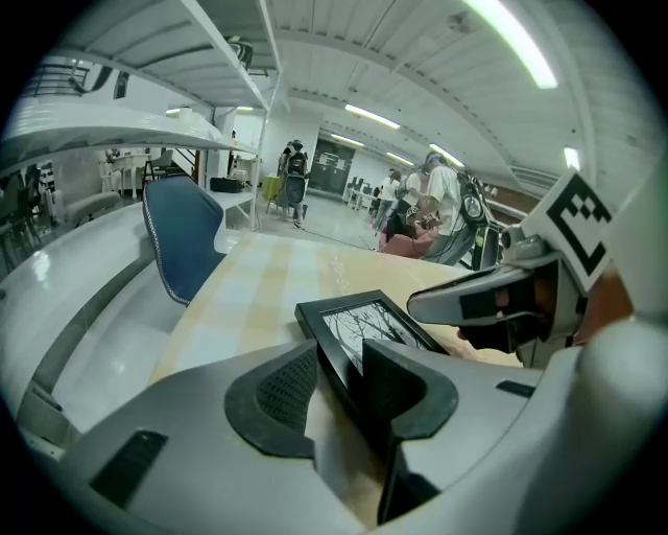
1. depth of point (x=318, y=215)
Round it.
363 cm
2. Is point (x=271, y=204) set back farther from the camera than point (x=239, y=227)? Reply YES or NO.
YES
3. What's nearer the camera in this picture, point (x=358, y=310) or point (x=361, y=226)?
point (x=358, y=310)
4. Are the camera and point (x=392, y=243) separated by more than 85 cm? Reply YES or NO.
YES
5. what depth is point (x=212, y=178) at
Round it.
107 cm
